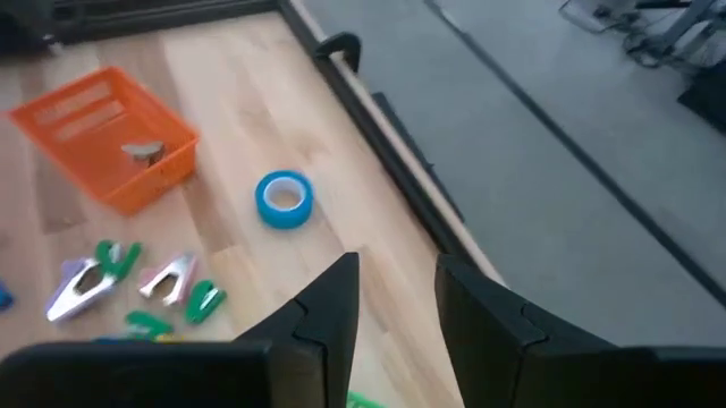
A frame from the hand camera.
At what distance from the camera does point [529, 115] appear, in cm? 188.9 cm
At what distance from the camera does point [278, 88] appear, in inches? 20.0 in
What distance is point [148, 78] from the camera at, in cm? 48.4 cm
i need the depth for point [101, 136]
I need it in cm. 42.4 cm
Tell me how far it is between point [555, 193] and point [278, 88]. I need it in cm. 148.7 cm
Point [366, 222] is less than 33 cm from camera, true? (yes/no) no
